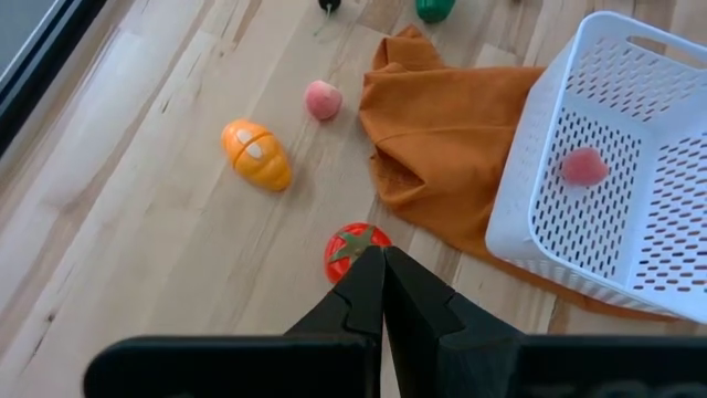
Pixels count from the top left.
the pink produce at (586, 169) sideways correction - right 0.181 m
the white basket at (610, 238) sideways correction - right 0.211 m
the tomato at (359, 236) sideways correction - left 0.008 m
the pink produce at (586, 169) approach-axis distance ahead of gripper - 0.191 m
the tomato at (359, 236) approach depth from the fingertips - 0.143 m
the white basket offset from the fingertips along pointing direction - 0.184 m
